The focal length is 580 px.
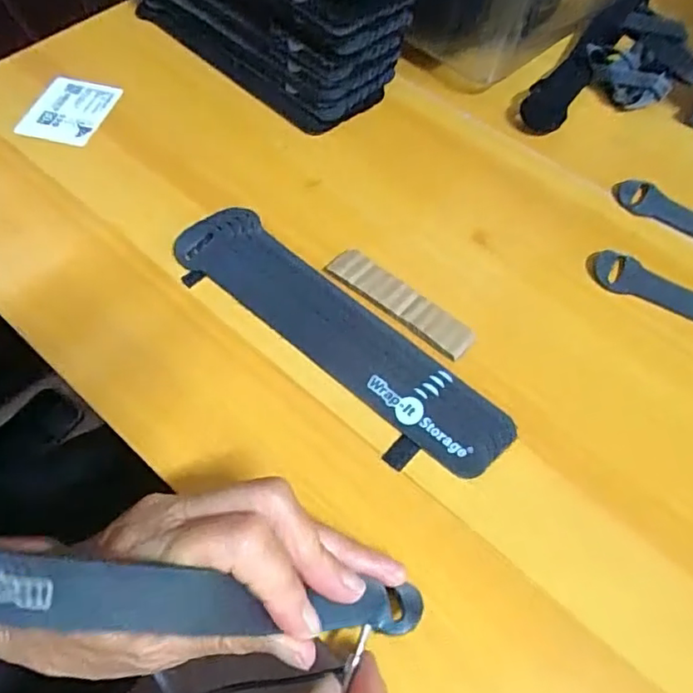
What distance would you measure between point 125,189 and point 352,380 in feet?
0.633

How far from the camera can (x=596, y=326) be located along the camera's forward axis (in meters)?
0.318

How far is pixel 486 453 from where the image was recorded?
0.266m

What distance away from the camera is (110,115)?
1.285 feet

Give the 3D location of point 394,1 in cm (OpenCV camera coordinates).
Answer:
(2.9, -20.8, 35.0)

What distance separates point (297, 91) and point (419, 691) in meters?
0.349

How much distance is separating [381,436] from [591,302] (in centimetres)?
14.7

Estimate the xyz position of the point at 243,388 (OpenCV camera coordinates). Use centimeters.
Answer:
(-5.1, 2.1, 28.5)

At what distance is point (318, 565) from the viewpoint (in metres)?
0.208

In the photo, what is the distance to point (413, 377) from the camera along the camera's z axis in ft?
0.938

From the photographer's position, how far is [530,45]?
1.430ft

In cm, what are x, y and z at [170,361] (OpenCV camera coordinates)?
(-8.8, 0.8, 29.0)

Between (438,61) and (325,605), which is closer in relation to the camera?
(325,605)

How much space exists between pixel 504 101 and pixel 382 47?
98mm

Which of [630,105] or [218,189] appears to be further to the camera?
[630,105]

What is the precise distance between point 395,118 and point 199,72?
5.80 inches

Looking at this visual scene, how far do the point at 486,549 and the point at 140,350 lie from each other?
0.190 metres

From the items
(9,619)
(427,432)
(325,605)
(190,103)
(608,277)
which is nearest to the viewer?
(9,619)

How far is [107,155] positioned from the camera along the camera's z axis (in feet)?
1.230

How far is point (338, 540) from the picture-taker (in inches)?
9.02

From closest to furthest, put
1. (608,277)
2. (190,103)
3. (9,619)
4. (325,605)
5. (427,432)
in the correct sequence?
(9,619)
(325,605)
(427,432)
(608,277)
(190,103)

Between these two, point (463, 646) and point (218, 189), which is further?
point (218, 189)

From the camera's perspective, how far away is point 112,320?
30.3 cm
